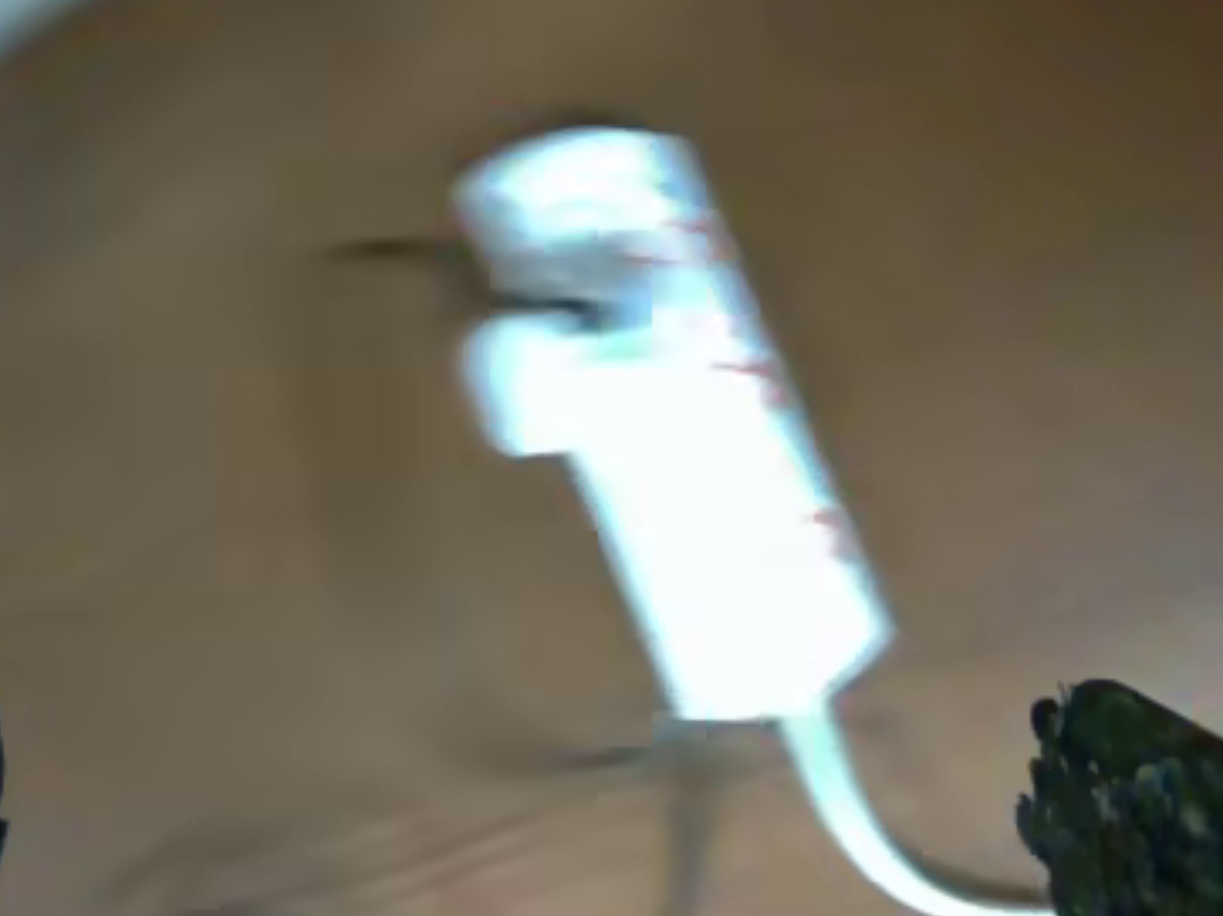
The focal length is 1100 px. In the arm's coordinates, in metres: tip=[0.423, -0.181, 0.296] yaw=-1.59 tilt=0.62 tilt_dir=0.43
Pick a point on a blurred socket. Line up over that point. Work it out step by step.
Blurred socket: at (684, 451)
Going straight down, the gripper lands at: (794, 531)
Error right in the picture ≈ -0.036 m
Error up in the picture ≈ 0.026 m
Picture right, in the arm's axes = (cos(yaw), sin(yaw)) = (cos(-1.59), sin(-1.59)) = (-0.019, -1.000)
Picture up, in the arm's axes = (-sin(yaw), cos(yaw)) = (1.000, -0.019)
Move = error right × picture right + error up × picture up = -0.036 × (-0.019, -1.000) + 0.026 × (1.000, -0.019) = (0.027, 0.036) m
New position = tip + move = (0.423, -0.181) + (0.027, 0.036) = (0.450, -0.145) m
Length of the move = √(0.027² + 0.036²) = 0.045 m
Lined up already (within 0.02 m)? 0.045 ≥ 0.02, so no
